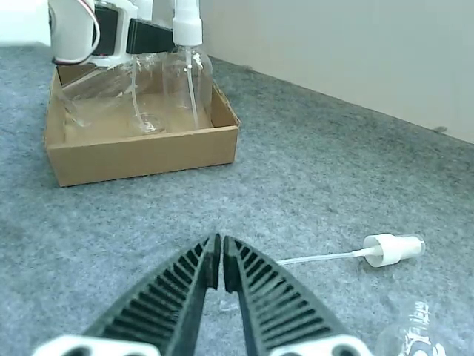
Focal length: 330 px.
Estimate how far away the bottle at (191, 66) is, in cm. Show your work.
True span ≈ 4.1 cm
Endpoints: (162, 66), (211, 66)
Apparent span = 211 - 162 = 49 px
Depth = focal length × true span / apparent span = 330 × 4.1 / 49 = 27.6 cm
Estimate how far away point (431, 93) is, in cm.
39.2
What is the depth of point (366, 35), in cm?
39.3
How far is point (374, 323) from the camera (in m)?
0.215
